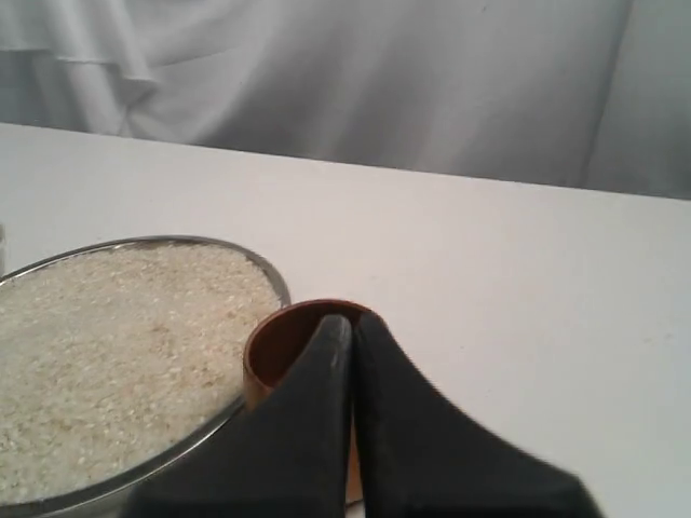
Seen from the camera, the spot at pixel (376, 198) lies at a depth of 54.4 centimetres.
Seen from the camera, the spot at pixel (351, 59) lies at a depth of 78.4 centimetres.
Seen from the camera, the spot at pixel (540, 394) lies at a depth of 31.0 centimetres.
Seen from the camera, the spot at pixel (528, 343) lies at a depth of 34.7 centimetres.
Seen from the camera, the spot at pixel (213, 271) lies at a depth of 37.3 centimetres.
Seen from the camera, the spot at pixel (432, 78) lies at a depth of 75.3 centimetres.
